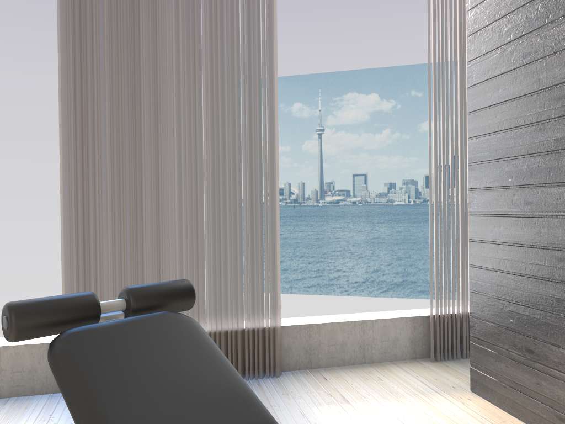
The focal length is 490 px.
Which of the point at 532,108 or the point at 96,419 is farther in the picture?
the point at 532,108

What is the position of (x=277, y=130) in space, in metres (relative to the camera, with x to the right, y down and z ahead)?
(-0.03, -0.45, 2.71)

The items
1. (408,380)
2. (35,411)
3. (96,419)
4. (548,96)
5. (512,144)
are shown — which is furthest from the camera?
(408,380)

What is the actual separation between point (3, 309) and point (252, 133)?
181 centimetres

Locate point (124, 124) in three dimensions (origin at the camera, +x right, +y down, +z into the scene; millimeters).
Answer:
(-806, -446, 2493)

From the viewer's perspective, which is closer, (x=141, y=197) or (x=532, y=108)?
(x=532, y=108)

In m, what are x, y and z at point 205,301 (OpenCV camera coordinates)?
(-0.42, 0.48, 2.64)

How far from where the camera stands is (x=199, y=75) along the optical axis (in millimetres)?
2602

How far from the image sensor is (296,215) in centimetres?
3286

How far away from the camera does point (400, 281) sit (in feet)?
102

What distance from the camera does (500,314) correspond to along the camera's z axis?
2224mm

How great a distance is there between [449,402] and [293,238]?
3063cm

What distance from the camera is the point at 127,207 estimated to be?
98.8 inches

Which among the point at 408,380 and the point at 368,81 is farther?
the point at 368,81

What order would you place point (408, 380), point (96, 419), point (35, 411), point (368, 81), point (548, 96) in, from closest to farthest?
1. point (96, 419)
2. point (548, 96)
3. point (35, 411)
4. point (408, 380)
5. point (368, 81)

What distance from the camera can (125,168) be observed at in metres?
2.50

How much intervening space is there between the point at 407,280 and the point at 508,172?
2990 cm

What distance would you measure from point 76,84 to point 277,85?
1.04 meters

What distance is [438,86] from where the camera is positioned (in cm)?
292

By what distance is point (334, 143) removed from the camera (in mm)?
32099

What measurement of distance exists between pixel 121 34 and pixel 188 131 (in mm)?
585

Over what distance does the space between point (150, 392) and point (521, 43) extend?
6.57 ft

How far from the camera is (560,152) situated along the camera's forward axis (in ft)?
6.15
